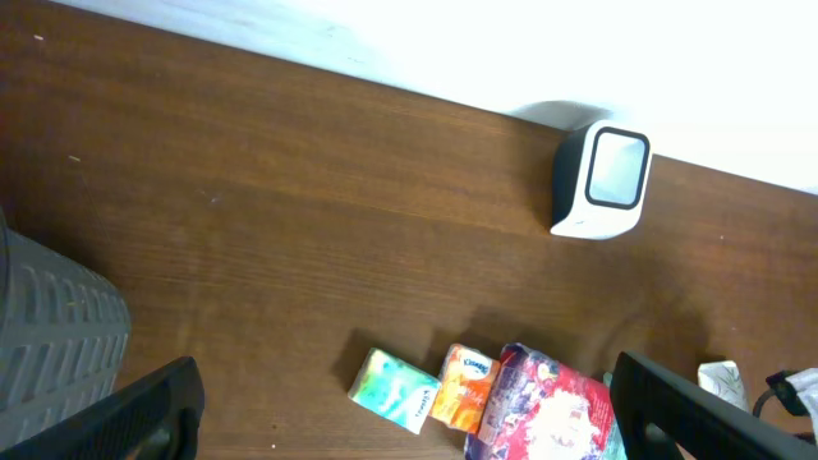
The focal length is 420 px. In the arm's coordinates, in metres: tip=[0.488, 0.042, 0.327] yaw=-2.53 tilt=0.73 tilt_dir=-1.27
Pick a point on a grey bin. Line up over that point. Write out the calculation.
Grey bin: at (64, 308)
Where the gripper would land: (318, 339)
Error right in the image ≈ -0.147 m
Error up in the image ≈ 0.019 m
Image right, in the arm's axes = (cos(yaw), sin(yaw)) = (cos(-2.53), sin(-2.53)) = (-0.819, -0.574)
Image up, in the arm's axes = (-sin(yaw), cos(yaw)) = (0.574, -0.819)
Move = error right · image right + error up · image up = -0.147 · (-0.819, -0.574) + 0.019 · (0.574, -0.819) = (0.131, 0.069) m
Target = tip + move = (0.488, 0.042) + (0.131, 0.069) = (0.619, 0.111) m
Distance to move = √(0.131² + 0.069²) = 0.148 m
Lined up before moving (within 0.02 m)? 0.148 ≥ 0.02, so no
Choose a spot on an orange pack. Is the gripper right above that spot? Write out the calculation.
Orange pack: at (469, 369)
Where the gripper would land: (318, 339)
Error right in the image ≈ 0.151 m
Error up in the image ≈ -0.028 m
Image right, in the arm's axes = (cos(yaw), sin(yaw)) = (cos(-2.53), sin(-2.53)) = (-0.819, -0.574)
Image up, in the arm's axes = (-sin(yaw), cos(yaw)) = (0.574, -0.819)
Move = error right · image right + error up · image up = 0.151 · (-0.819, -0.574) + (-0.028) · (0.574, -0.819) = (-0.140, -0.064) m
Target = tip + move = (0.488, 0.042) + (-0.140, -0.064) = (0.348, -0.022) m
Distance to move = √((-0.140)² + (-0.064)²) = 0.154 m
Lined up (within 0.02 m)? 0.154 ≥ 0.02, so no
